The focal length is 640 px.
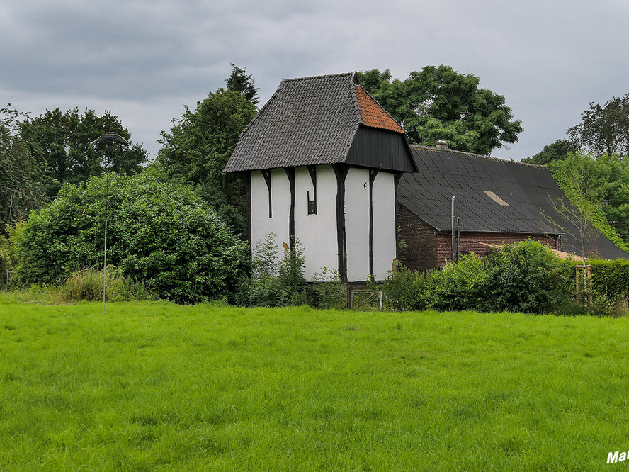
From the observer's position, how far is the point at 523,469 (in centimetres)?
466

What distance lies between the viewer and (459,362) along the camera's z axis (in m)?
8.63

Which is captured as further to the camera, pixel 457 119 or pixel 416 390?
pixel 457 119

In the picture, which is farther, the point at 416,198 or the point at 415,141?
the point at 415,141

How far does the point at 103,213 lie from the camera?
1995 centimetres

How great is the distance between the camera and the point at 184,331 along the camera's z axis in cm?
1113

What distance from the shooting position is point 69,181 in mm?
45633

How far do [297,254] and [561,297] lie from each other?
855 cm

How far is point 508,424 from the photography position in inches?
223

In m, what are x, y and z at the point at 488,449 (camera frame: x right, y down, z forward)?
(1.39, 1.70, 5.08)

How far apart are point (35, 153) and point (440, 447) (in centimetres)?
3392

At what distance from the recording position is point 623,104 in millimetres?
54694

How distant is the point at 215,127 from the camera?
26.9 metres

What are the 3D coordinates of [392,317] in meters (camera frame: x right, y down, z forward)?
(1.64, 1.73, 13.49)

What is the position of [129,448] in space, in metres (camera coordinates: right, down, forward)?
(-1.51, 1.73, 5.23)

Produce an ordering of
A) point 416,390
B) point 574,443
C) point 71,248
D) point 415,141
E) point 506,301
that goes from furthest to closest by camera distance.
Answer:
point 415,141 → point 71,248 → point 506,301 → point 416,390 → point 574,443

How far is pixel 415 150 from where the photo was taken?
30176mm

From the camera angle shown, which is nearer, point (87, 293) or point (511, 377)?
point (511, 377)

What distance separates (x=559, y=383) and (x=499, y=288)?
9.17m

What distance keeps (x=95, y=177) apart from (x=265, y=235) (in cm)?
609

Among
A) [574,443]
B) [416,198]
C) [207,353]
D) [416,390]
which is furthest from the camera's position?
[416,198]

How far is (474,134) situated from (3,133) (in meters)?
25.5

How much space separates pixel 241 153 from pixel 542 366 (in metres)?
16.2
